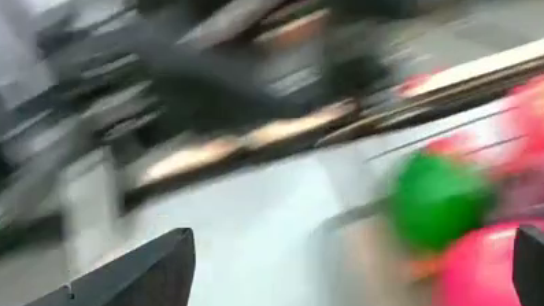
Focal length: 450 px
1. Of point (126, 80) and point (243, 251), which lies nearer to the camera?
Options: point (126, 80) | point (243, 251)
point (126, 80)
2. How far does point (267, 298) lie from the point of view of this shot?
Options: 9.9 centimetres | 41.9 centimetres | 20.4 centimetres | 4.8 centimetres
41.9 centimetres
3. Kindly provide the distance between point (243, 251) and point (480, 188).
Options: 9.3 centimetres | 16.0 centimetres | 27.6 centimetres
27.6 centimetres
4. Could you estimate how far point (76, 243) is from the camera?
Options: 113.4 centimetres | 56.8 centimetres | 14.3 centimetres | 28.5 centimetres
56.8 centimetres
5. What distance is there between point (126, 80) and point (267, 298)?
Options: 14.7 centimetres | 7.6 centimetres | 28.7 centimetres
28.7 centimetres
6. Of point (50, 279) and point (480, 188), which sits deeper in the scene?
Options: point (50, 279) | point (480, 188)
point (50, 279)
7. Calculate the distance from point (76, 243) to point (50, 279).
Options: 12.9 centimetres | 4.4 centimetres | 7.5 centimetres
7.5 centimetres
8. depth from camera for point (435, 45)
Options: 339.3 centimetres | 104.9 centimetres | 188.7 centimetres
339.3 centimetres
